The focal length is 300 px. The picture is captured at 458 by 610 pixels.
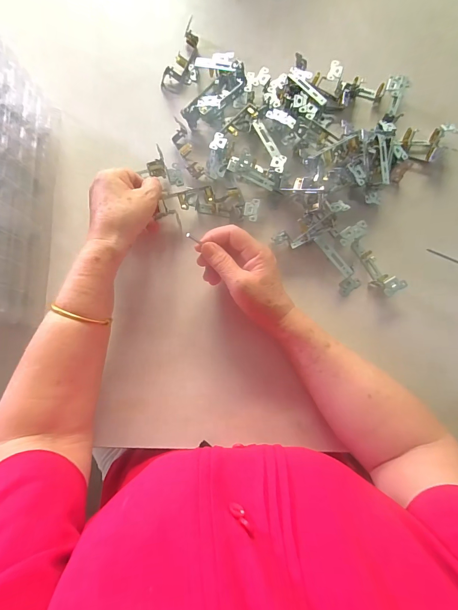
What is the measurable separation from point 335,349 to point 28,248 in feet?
1.37

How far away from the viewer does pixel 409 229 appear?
43.5 centimetres

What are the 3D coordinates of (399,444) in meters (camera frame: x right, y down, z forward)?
(0.184, 0.150, 0.321)

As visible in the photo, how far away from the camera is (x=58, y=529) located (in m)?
0.23

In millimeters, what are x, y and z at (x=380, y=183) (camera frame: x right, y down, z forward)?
(205, -164, 402)

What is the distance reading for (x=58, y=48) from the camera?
0.47 m

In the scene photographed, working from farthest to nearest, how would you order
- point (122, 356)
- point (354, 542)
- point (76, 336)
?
point (122, 356)
point (76, 336)
point (354, 542)

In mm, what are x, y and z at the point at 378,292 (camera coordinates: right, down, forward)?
(207, -18, 415)

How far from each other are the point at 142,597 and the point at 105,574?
2.8 cm

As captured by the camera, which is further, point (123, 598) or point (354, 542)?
point (354, 542)

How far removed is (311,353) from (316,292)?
10.0 cm

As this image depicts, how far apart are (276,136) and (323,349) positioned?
0.33 metres

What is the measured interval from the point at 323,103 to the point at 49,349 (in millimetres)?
478

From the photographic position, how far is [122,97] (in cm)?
46.8

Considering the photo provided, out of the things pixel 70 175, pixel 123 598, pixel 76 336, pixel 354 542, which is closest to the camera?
pixel 123 598

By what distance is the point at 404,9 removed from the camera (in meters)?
0.46

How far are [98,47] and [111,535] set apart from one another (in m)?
0.64

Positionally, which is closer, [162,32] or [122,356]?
[122,356]

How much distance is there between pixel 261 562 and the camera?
182 mm

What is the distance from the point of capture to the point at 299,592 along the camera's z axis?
0.18 metres

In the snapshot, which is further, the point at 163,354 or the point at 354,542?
the point at 163,354

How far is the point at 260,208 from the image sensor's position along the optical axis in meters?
0.43

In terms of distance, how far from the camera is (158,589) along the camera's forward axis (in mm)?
176
